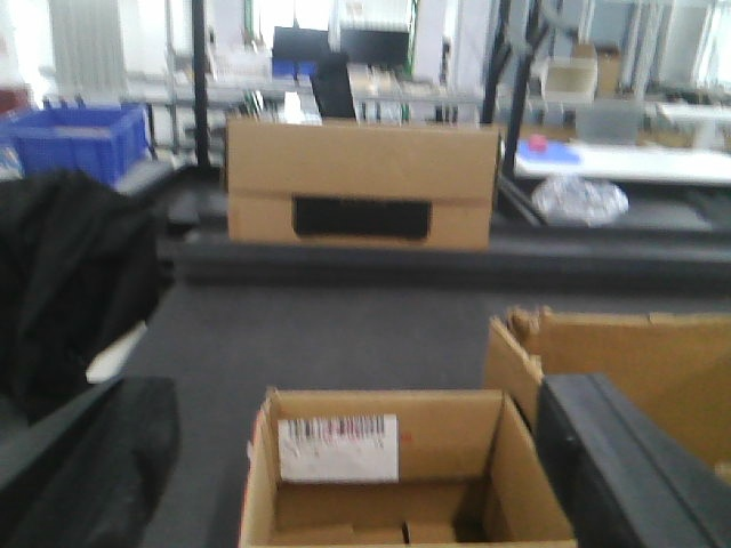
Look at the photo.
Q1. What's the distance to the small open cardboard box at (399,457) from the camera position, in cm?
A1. 47 cm

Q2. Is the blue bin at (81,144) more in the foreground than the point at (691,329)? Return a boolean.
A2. false

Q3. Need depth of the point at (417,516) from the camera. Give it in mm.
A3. 503 mm

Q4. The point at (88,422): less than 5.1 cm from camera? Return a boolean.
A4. false

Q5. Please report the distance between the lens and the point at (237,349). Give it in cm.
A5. 78 cm

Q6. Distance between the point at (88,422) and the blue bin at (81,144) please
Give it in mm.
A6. 1276 mm

